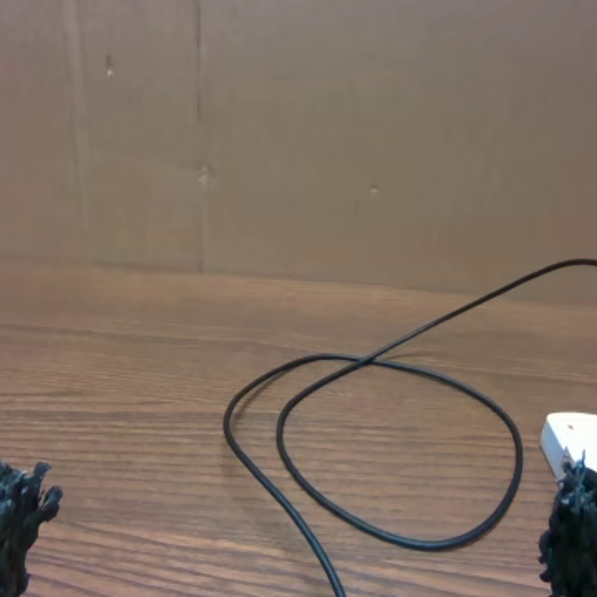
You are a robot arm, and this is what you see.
Operator question: is the white adapter block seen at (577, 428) on the right of the gripper?
=> Yes.
Forward gap along the gripper's pointing direction between gripper tips and the white adapter block?
=> 22.6cm.
